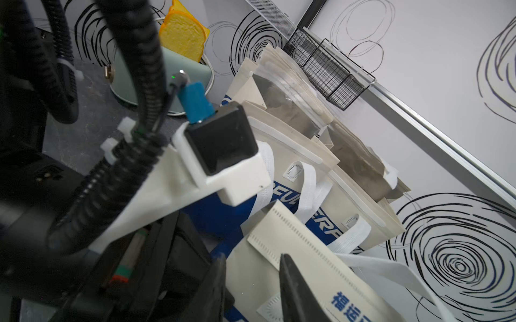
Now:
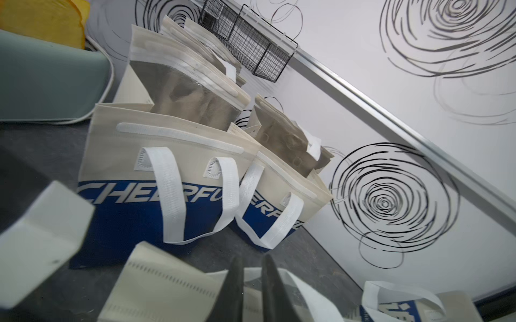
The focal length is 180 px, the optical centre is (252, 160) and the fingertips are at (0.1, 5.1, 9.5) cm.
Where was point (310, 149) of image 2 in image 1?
[386, 176]
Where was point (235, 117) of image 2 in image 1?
[313, 133]
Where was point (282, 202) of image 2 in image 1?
[344, 222]
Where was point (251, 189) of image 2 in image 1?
[319, 200]
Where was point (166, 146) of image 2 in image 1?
[267, 142]
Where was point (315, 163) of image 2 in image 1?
[384, 192]
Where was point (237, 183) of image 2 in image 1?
[314, 188]
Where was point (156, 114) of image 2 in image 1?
[270, 115]
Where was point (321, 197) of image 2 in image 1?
[392, 227]
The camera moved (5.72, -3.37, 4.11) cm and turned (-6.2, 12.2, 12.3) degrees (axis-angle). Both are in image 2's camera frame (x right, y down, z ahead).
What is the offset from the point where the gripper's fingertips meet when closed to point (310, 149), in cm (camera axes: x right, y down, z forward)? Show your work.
Match in image 1: (386, 176)
Lens distortion: small
Without the rotation = (386, 176) rotated by (6.2, -12.2, -12.3) degrees = (333, 134)
Shift in x = 333 - 310 = 23 px
Pixels from centre = 333 - 252 = 81 px
Depth = (focal length * move right - pixels from centre * move ahead) / shift = (180 * 5.72 - 81 * 4.11) / 23 = (1029.6 - 332.91) / 23 = 696.69 / 23 = 30.3 cm
Right of the camera: about 9.7 cm
Down from the camera: about -1.7 cm
Offset = (right, down, depth) - fingertips = (9.7, -1.7, 30.3) - (0.1, 5.1, 9.5) = (9.6, -6.8, 20.8) cm
Between the fingers? no
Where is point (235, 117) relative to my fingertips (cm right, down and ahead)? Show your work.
Match in image 1: (313, 133)
Lens distortion: small
Without the rotation = (313, 133) rotated by (6.2, -12.2, -12.3) degrees = (265, 106)
Shift in x = 265 - 235 = 30 px
Pixels from centre = 265 - 252 = 13 px
Depth = (focal length * move right - pixels from centre * move ahead) / shift = (180 * 5.72 - 13 * 4.11) / 30 = (1029.6 - 53.43) / 30 = 976.17 / 30 = 32.5 cm
Right of the camera: about -3.2 cm
Down from the camera: about -7.3 cm
Offset = (right, down, depth) - fingertips = (-3.2, -7.3, 32.5) - (0.1, 5.1, 9.5) = (-3.3, -12.4, 23.0) cm
Between the fingers? no
